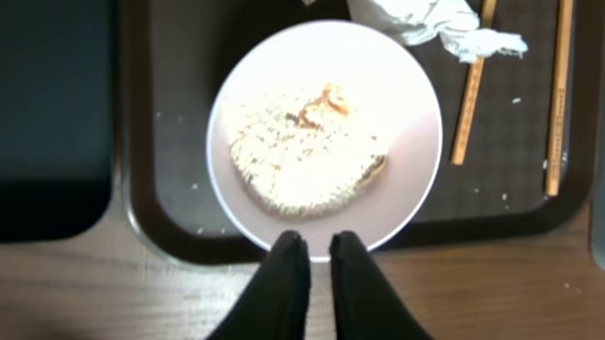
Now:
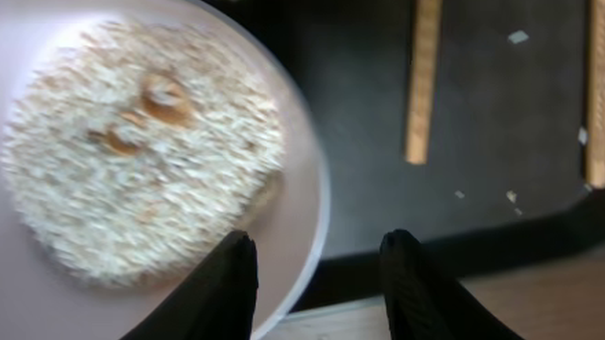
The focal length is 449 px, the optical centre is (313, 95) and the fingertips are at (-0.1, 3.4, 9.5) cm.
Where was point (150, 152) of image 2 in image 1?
[322, 130]
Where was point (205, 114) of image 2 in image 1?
[355, 114]
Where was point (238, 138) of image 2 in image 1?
[370, 132]
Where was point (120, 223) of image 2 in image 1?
[297, 172]
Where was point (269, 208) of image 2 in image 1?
[380, 177]
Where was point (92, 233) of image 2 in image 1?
[280, 175]
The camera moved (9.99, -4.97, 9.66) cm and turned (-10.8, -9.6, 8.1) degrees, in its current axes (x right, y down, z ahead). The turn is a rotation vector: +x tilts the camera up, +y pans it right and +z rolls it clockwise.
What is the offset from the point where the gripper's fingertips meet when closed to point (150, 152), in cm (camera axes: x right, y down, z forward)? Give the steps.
Match in image 1: (322, 130)
Lens distortion: small
With the camera's turn undone = (322, 130) rotated by (10.8, 9.6, -8.1) degrees = (397, 38)
Shift in x = 397 - 150 = 247 px
Pixels from centre = 397 - 313 = 84 px
Depth = (focal length · move right - pixels from centre · move ahead) / shift = (449 · 9.99 - 84 · 9.66) / 247 = (4485.51 - 811.44) / 247 = 3674.07 / 247 = 14.9 cm
Right of the camera = (x - centre x) · depth / focal length = (150 - 313) · 14.9 / 449 = -5.4 cm
Down from the camera = (y - centre y) · depth / focal length = (152 - 95) · 14.9 / 449 = 1.9 cm
From the fingertips = (right, down, depth) - fingertips = (-5.4, 1.9, 14.9) - (-0.1, 3.4, 9.5) = (-5.3, -1.5, 5.4) cm
Between the fingers? no
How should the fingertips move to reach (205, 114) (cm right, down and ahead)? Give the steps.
Match in image 1: (355, 114)
Lens distortion: small
With the camera's turn undone = (355, 114) rotated by (10.8, 9.6, -8.1) degrees = (430, 16)
Shift in x = 430 - 205 = 225 px
Pixels from centre = 430 - 313 = 117 px
Depth = (focal length · move right - pixels from centre · move ahead) / shift = (449 · 9.99 - 117 · 9.66) / 225 = (4485.51 - 1130.22) / 225 = 3355.29 / 225 = 14.9 cm
Right of the camera = (x - centre x) · depth / focal length = (205 - 313) · 14.9 / 449 = -3.6 cm
Down from the camera = (y - centre y) · depth / focal length = (114 - 95) · 14.9 / 449 = 0.6 cm
From the fingertips = (right, down, depth) - fingertips = (-3.6, 0.6, 14.9) - (-0.1, 3.4, 9.5) = (-3.5, -2.8, 5.4) cm
Between the fingers? no
